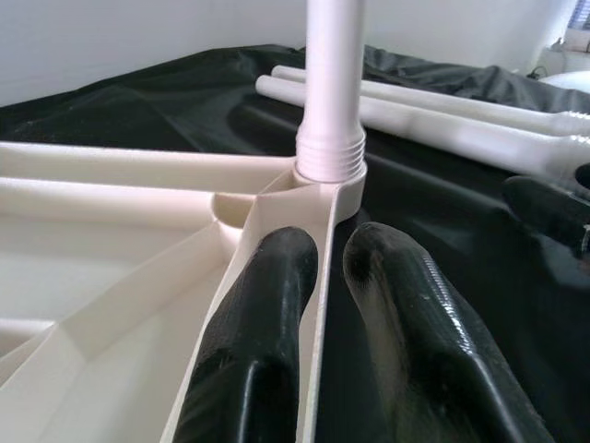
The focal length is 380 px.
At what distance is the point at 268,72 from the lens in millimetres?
552

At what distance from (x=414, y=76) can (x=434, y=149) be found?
9.85 inches

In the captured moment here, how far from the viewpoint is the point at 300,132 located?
9.90 inches

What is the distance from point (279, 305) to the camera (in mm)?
63

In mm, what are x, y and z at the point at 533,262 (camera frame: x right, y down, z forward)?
(142, 26, 225)

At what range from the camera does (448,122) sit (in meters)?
0.344

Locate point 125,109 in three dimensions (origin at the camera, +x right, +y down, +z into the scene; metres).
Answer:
(-0.193, -0.125, 0.422)

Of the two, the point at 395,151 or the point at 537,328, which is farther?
the point at 395,151

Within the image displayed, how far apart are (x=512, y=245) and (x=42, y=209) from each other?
0.306 meters

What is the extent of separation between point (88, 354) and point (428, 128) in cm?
31.8

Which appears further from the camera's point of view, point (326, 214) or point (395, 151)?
point (395, 151)

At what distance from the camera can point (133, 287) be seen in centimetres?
18.7

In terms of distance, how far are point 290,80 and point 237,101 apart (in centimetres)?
8.6

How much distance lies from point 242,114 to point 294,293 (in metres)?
0.370

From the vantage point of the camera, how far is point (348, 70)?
222 millimetres

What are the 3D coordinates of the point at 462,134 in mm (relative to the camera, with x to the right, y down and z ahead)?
(147, -77, 334)

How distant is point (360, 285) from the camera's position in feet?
0.284

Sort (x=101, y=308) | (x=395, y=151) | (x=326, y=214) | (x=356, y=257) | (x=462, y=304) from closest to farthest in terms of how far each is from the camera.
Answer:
(x=462, y=304) < (x=356, y=257) < (x=101, y=308) < (x=326, y=214) < (x=395, y=151)

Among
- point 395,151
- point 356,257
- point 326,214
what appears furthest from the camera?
point 395,151

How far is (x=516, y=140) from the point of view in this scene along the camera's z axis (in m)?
0.312

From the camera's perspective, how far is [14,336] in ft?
0.553

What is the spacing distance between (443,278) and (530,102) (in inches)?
18.95

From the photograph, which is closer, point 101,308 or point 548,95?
point 101,308
